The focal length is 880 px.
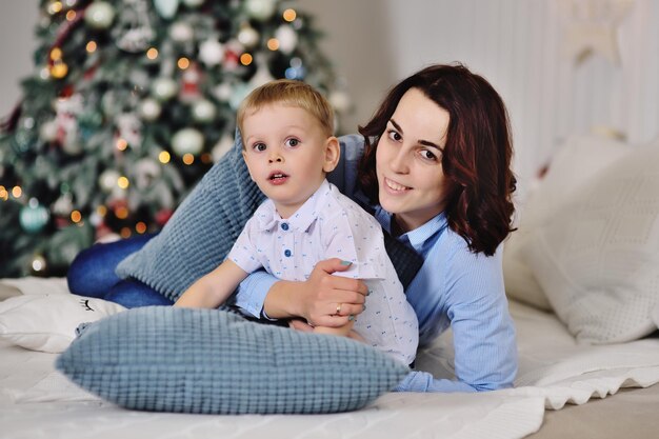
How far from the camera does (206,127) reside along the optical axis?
378 cm

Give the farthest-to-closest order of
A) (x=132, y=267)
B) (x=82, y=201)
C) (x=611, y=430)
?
(x=82, y=201), (x=132, y=267), (x=611, y=430)

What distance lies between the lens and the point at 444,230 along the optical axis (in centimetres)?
171

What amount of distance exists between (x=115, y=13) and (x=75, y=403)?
261 cm

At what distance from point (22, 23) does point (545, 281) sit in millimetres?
3782

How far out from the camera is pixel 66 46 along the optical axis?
3811 millimetres

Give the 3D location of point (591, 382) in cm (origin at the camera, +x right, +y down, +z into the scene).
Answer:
(49, 30, 163)

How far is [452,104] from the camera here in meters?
1.59

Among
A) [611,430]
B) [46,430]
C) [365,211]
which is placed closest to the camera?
[46,430]

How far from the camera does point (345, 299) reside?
4.83 feet

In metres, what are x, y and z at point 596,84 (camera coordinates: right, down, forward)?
(1.04, -0.52, 3.40)

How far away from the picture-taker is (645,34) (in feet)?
10.2

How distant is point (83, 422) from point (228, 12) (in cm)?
283

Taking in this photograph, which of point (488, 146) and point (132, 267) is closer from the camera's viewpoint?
point (488, 146)

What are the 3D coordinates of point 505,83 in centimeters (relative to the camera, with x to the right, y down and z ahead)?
(82, -63, 408)

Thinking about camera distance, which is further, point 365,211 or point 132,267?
point 132,267

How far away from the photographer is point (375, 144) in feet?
5.97

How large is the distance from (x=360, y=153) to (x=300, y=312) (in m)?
0.50

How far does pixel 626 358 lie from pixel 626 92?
163 cm

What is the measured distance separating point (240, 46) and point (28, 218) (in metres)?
1.16

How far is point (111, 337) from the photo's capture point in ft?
4.21

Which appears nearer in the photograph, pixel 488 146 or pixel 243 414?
pixel 243 414

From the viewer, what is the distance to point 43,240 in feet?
12.4
